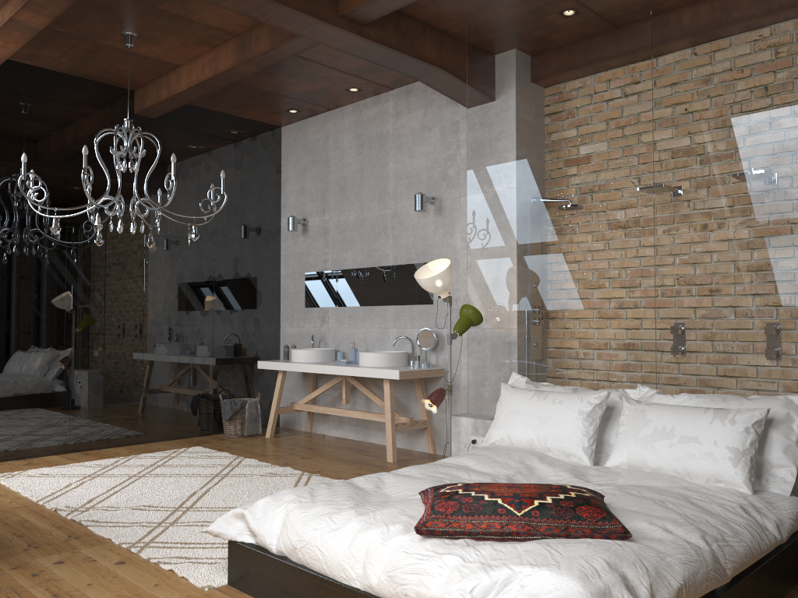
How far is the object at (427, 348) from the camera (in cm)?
602.5
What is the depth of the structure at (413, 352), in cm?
616.1
